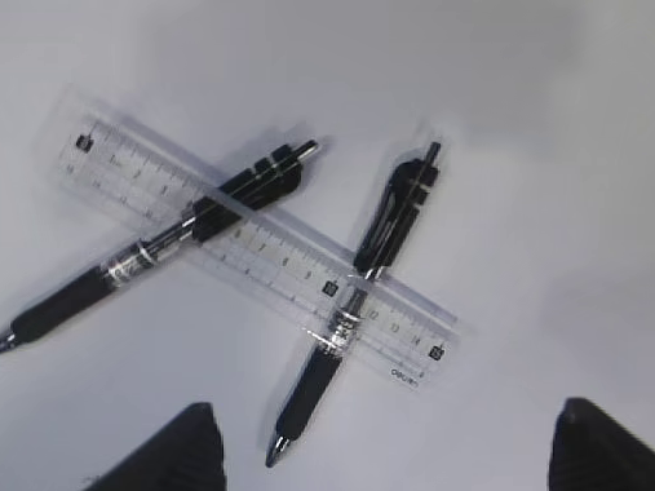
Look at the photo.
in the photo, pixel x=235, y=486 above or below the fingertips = below
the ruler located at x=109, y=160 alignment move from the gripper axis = left: 9.5 cm / up: 2.0 cm
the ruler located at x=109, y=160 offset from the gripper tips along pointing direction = 12.7 cm
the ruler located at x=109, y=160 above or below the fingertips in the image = above
